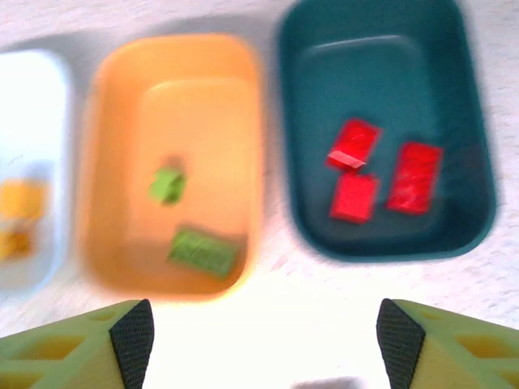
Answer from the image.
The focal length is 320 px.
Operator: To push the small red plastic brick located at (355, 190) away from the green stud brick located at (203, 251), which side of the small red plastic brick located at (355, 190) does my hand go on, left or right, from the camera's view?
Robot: left
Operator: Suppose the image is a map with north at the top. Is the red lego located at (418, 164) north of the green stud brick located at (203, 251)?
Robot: yes
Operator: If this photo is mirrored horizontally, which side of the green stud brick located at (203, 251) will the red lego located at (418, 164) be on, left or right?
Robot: left
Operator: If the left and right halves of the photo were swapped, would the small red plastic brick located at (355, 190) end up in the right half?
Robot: no
